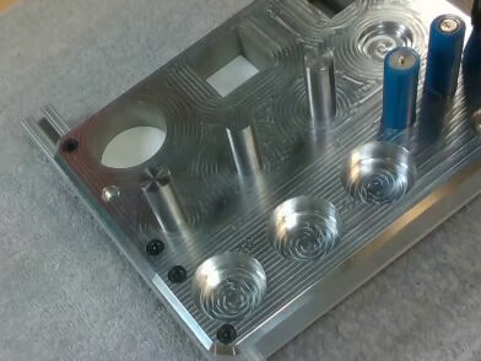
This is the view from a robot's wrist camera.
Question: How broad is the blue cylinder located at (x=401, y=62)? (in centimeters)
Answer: 1.7 centimeters

